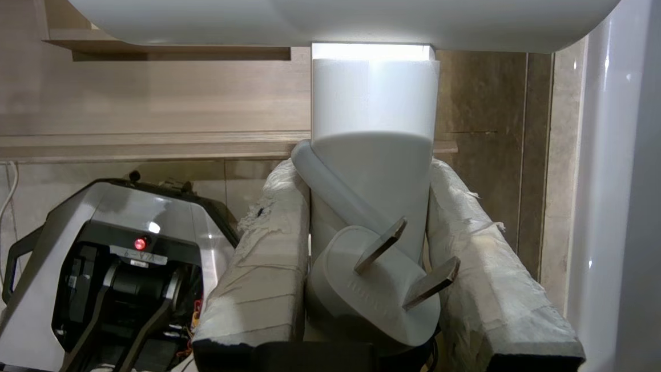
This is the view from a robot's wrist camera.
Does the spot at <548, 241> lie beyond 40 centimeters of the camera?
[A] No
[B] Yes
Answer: [B] Yes
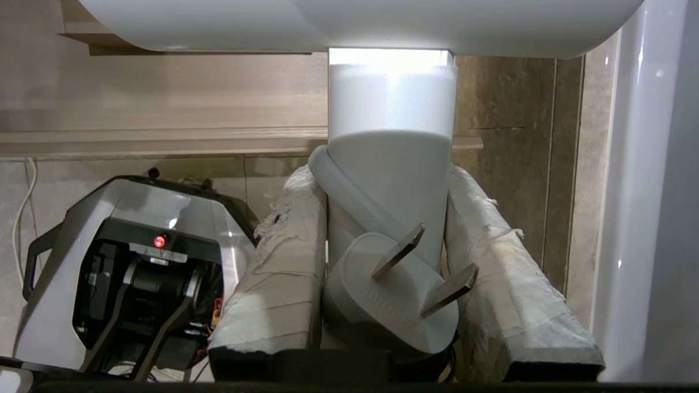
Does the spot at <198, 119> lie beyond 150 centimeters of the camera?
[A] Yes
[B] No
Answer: [B] No
